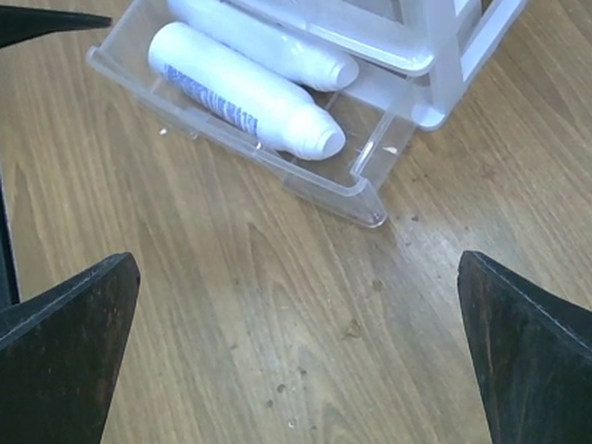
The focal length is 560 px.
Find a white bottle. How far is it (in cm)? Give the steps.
Position in the image: (235, 88)
Opposite edges: (231, 122), (262, 67)
Apparent span = √((262 - 231)² + (122 - 67)²) = 63 px
True span ≈ 4.1 cm
Depth = focal length · true span / apparent span = 560 · 4.1 / 63 = 36.4 cm
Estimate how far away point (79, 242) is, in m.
0.416
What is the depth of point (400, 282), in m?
0.336
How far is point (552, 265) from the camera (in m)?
0.315
